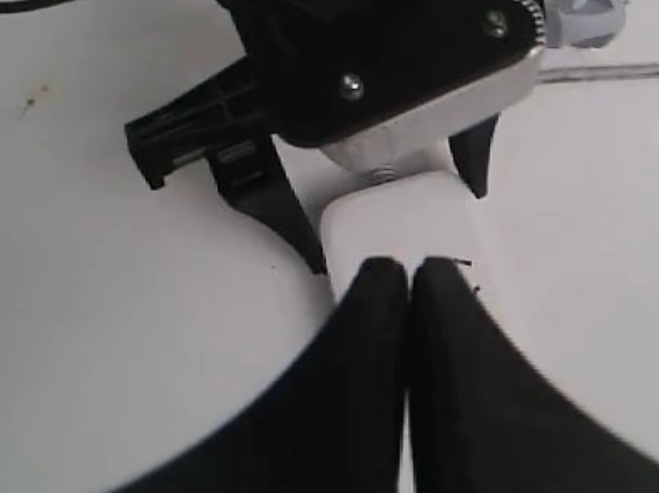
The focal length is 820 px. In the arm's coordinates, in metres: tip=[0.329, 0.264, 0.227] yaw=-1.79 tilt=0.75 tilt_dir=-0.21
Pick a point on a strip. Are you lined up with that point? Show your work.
Strip: at (397, 224)
Where the gripper would land, going straight down: (392, 428)
Gap right in the picture ≈ 0.001 m
Gap up in the picture ≈ 0.080 m
Picture right, in the arm's axes = (cos(yaw), sin(yaw)) = (cos(-1.79), sin(-1.79)) = (-0.217, -0.976)
Picture up, in the arm's axes = (-sin(yaw), cos(yaw)) = (0.976, -0.217)
Move = gap right × picture right + gap up × picture up = 0.001 × (-0.217, -0.976) + 0.080 × (0.976, -0.217) = (0.078, -0.018) m
Target = tip + move = (0.329, 0.264) + (0.078, -0.018) = (0.407, 0.246) m
Distance to move = √(0.078² + (-0.018)²) = 0.080 m
Lined up (within 0.02 m)? 0.080 ≥ 0.02, so no
